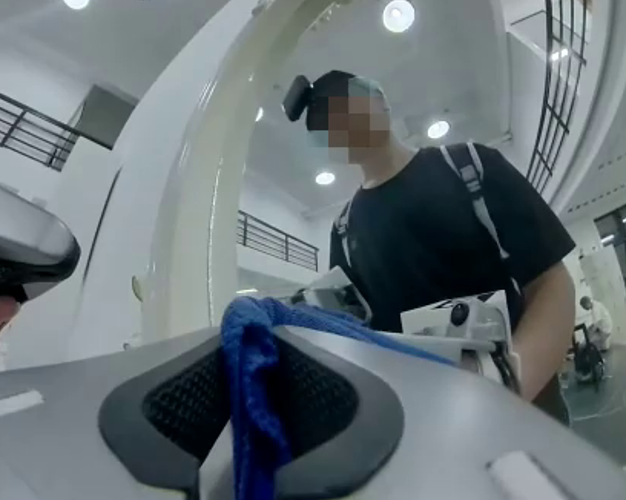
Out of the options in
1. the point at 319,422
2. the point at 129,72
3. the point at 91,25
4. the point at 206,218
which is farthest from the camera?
the point at 129,72

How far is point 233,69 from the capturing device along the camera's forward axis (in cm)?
20.4

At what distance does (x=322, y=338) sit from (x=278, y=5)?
0.355 metres

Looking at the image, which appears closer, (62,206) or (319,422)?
(319,422)

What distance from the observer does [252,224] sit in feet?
17.277

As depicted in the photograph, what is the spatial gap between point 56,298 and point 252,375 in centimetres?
110.6

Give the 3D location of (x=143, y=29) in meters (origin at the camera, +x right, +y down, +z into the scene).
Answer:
(-2.399, -3.328, 1.930)

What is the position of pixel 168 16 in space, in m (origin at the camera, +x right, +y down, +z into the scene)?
(-1.942, -3.434, 1.918)

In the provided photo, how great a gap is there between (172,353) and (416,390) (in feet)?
0.261

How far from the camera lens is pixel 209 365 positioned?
8.1cm

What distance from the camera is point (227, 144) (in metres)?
0.210

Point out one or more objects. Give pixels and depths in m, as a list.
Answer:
- cloth [250, 424]: 0.087 m

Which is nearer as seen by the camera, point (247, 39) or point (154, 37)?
point (247, 39)

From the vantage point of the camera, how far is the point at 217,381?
0.087 meters

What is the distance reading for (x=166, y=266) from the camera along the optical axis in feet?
0.521

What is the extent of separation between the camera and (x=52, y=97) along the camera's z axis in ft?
5.655

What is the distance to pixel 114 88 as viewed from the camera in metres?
2.584

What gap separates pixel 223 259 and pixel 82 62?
5053 mm
